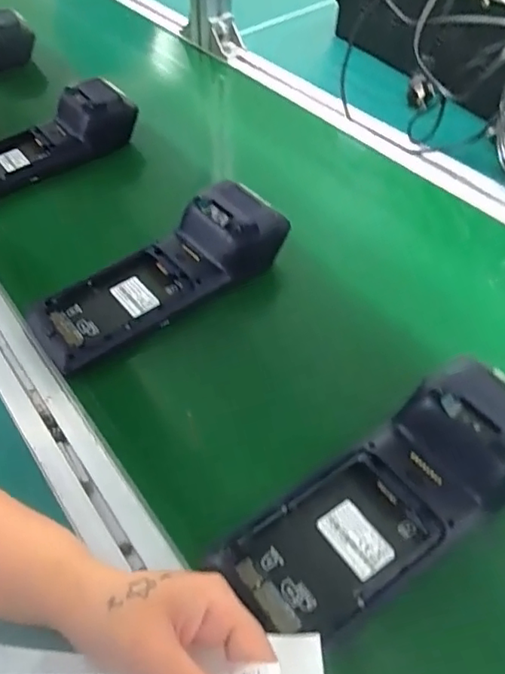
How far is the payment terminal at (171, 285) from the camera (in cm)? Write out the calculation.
Edge pixels: (38, 343), (274, 208)
True size ≈ 22.9 cm
Apparent size = √((274 − 38)² + (343 − 208)²) = 272 px
Focal length ≈ 570 px
Depth = focal length × true size ÷ apparent size = 570 × 22.9 ÷ 272 = 48.0 cm
